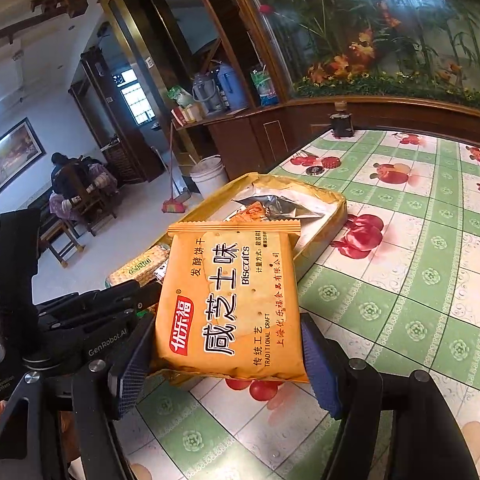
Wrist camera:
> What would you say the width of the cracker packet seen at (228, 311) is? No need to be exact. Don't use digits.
seven centimetres
